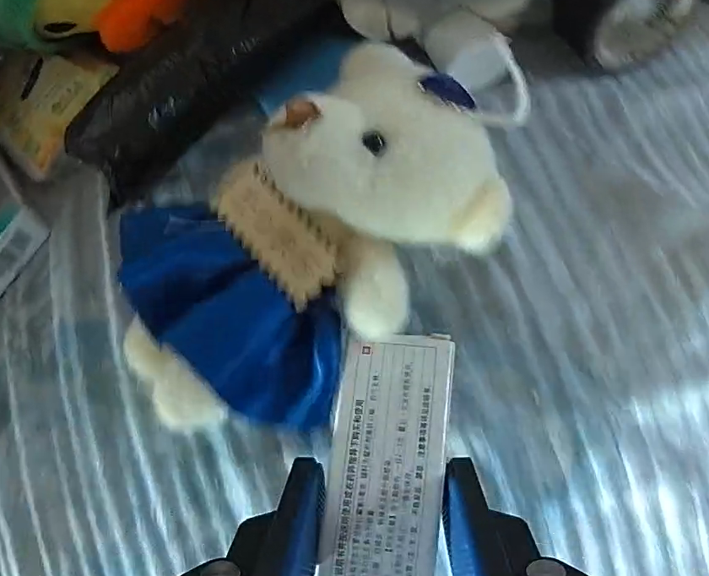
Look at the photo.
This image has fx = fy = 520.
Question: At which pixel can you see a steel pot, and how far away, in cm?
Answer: can't see any steel pot

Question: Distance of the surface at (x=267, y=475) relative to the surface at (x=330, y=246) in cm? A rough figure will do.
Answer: 8

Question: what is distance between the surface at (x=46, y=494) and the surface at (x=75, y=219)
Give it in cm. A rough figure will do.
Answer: 12

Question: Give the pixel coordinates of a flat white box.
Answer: (x=390, y=488)

